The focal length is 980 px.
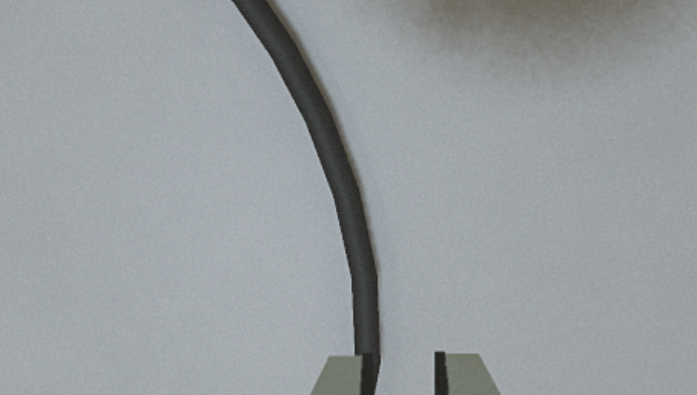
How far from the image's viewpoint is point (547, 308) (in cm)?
23.8

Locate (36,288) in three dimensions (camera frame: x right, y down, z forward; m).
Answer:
(-0.075, 0.022, 0.239)

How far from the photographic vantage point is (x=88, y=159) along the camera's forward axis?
227 millimetres

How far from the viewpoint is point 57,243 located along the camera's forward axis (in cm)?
23.4

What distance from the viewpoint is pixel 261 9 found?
208 millimetres

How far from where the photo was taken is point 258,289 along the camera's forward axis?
9.35 inches

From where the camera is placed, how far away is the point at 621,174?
0.739 ft

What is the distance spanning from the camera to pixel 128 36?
0.217 metres

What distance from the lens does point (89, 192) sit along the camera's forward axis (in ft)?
0.754

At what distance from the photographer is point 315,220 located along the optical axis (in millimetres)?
231
